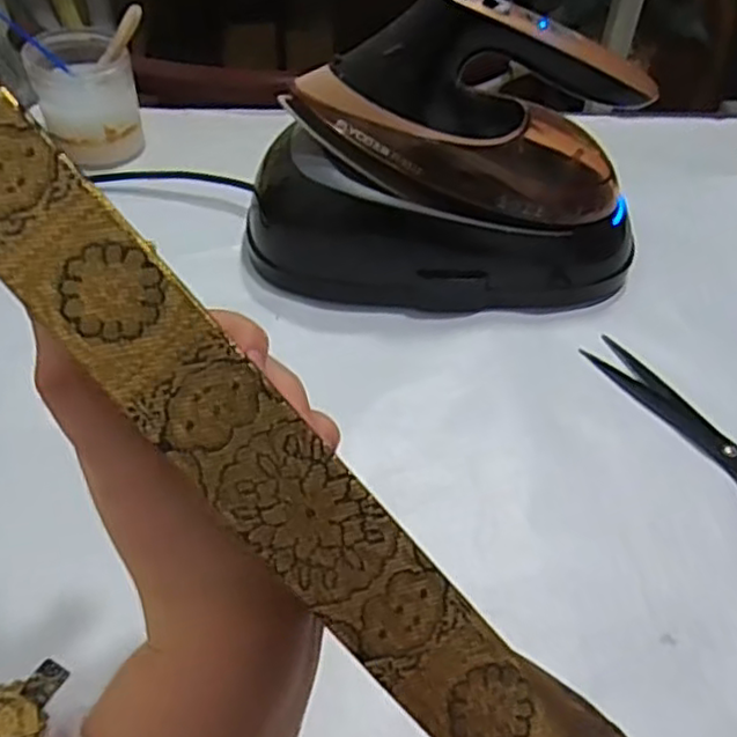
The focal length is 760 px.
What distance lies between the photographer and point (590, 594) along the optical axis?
432mm

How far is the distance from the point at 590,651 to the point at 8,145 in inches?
15.45

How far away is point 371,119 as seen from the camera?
0.526 meters

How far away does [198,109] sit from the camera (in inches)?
30.34

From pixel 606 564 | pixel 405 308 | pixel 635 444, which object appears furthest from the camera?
pixel 405 308

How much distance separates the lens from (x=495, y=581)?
438mm

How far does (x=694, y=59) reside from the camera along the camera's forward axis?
1809mm

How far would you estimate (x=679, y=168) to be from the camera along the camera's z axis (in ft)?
2.361

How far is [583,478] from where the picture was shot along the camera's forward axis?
480 millimetres

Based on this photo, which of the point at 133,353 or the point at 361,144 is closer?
the point at 133,353

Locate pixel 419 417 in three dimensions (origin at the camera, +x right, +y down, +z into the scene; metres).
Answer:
(0.034, 0.033, 0.506)

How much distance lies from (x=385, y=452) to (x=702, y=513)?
0.206 metres

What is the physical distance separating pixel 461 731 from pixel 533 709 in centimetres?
1.4

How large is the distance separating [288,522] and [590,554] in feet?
1.188

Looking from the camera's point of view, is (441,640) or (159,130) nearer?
(441,640)

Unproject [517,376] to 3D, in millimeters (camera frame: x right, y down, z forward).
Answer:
(107, 6, 539)

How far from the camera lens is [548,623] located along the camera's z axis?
0.424 m

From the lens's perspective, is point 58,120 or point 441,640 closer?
point 441,640

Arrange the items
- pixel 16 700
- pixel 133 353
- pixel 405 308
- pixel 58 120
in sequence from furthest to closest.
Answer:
pixel 58 120 → pixel 405 308 → pixel 16 700 → pixel 133 353

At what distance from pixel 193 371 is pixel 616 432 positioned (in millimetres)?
435

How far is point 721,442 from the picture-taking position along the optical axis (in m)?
0.501

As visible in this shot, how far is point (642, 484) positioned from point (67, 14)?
64.49 inches

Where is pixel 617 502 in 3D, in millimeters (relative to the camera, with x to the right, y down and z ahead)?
(157, 85, 469)
